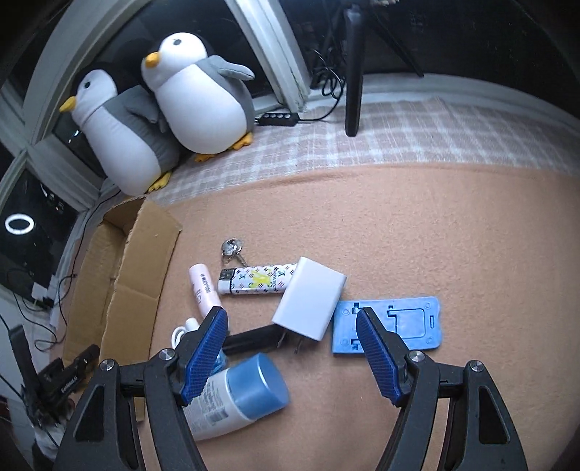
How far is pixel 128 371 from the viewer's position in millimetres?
60

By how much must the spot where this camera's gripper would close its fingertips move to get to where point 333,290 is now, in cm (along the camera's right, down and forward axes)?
(2.6, -1.1, 1.3)

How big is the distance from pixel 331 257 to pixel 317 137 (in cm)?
16.4

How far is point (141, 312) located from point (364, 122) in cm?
34.4

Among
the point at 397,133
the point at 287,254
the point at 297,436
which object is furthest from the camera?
the point at 397,133

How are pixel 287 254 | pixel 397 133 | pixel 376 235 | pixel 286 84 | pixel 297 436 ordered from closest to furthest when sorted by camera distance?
pixel 297 436, pixel 376 235, pixel 287 254, pixel 397 133, pixel 286 84

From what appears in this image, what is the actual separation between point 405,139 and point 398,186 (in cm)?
8.0

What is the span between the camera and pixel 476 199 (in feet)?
0.493

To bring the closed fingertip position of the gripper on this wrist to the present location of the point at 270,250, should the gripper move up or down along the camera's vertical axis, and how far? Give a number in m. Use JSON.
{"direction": "up", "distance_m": 0.038}

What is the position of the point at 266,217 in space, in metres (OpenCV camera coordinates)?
(-0.024, -0.034, 0.218)

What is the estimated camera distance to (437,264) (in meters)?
0.144

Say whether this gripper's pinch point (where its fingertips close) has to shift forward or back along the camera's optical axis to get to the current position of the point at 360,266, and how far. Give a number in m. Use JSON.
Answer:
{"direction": "forward", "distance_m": 0.036}

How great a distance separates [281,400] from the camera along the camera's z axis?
0.120 metres

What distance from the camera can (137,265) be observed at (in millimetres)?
189

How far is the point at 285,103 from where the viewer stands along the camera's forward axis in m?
0.299

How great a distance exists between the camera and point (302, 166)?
237 mm

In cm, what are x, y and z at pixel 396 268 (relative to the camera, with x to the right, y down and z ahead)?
(7.9, 1.2, 15.5)

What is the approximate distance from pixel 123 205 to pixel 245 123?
20.5cm

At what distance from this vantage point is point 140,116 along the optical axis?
0.254 m

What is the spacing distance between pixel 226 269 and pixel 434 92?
386 mm

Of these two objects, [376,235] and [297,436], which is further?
[376,235]

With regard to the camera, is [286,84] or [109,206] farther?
[109,206]

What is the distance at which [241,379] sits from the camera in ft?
0.423

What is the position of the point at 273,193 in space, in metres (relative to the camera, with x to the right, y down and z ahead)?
(-0.018, -0.061, 0.229)

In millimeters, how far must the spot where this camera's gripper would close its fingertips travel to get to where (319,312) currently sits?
19

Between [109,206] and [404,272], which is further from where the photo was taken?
[109,206]

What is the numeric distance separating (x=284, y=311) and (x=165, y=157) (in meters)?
0.338
